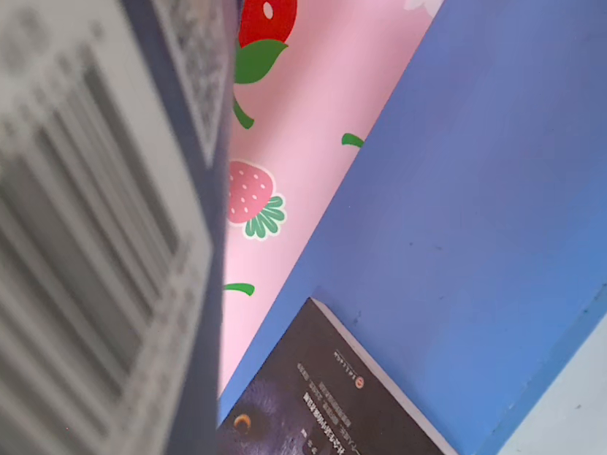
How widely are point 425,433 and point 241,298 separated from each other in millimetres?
348

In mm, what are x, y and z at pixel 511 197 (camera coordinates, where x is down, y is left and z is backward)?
(-14, -99, -294)

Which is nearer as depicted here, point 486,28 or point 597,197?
point 597,197

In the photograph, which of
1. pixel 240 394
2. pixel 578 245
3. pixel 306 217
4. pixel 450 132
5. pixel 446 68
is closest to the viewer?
pixel 578 245

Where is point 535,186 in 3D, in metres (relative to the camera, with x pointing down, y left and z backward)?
(-0.019, -0.106, -0.288)

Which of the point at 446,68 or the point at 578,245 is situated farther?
the point at 446,68

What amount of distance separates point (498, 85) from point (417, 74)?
7.2 cm

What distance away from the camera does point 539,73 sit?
312 millimetres

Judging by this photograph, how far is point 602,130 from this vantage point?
274 mm

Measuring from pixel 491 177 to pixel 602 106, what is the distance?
5.3 cm

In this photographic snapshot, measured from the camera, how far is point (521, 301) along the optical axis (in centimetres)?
27.0

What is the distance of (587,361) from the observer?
1.103 ft

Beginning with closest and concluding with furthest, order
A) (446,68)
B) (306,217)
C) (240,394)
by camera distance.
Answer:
1. (446,68)
2. (240,394)
3. (306,217)

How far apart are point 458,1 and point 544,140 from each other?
0.14 meters

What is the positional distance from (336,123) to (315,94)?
4.0cm

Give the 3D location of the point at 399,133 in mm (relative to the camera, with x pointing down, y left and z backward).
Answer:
(-61, -61, -379)

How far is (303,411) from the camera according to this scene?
0.33 m

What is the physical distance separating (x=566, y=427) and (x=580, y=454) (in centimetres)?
1.4

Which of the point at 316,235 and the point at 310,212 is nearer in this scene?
the point at 316,235

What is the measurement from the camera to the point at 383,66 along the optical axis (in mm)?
595

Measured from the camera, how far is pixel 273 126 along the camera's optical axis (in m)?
0.56

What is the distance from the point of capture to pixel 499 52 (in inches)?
13.33

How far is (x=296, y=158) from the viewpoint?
1.891ft
